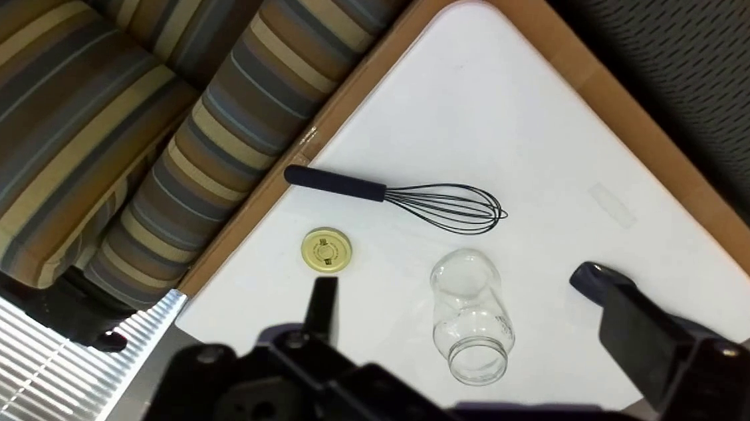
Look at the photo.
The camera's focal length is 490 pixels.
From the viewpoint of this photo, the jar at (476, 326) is 50.6 centimeters away.
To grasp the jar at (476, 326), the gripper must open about 8.3 centimeters.
